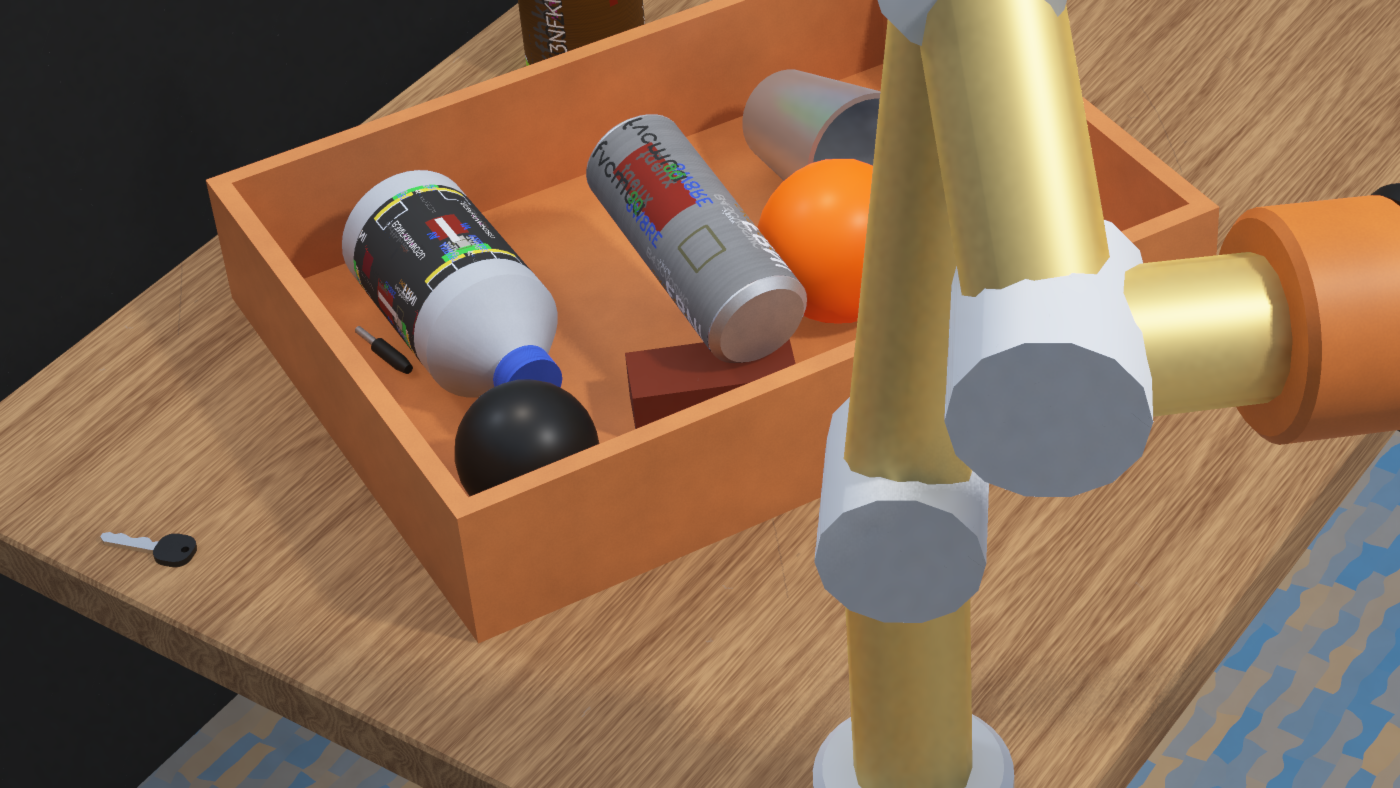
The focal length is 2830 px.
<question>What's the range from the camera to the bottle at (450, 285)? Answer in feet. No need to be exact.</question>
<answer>4 ft</answer>
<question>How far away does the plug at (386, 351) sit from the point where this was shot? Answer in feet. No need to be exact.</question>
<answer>5 ft</answer>
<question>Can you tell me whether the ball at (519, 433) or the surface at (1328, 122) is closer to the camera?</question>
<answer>The ball at (519, 433)</answer>
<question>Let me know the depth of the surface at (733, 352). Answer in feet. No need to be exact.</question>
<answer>4 ft</answer>
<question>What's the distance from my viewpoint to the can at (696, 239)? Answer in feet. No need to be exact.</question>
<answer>4 ft</answer>
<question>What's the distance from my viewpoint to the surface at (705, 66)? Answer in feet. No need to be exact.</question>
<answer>5 ft</answer>
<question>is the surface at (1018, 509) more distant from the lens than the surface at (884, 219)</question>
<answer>Yes</answer>
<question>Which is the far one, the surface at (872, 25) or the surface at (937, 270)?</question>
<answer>The surface at (872, 25)</answer>
